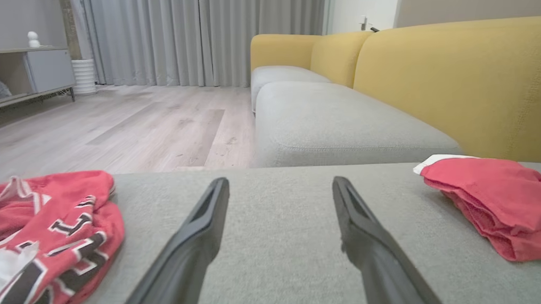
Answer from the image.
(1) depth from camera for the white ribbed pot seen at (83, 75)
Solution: 2.758 meters
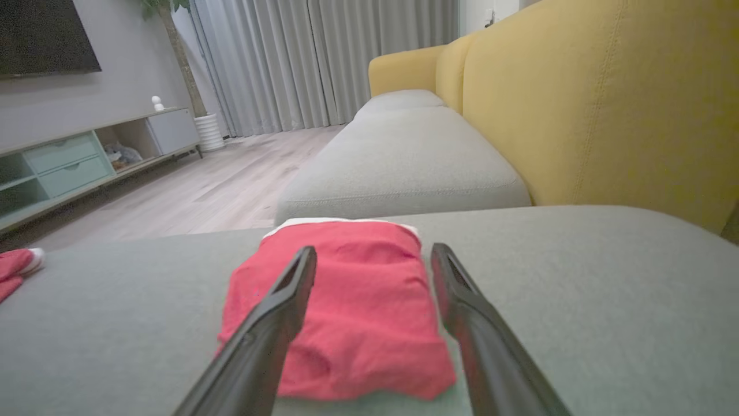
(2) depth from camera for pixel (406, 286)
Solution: 0.199 meters
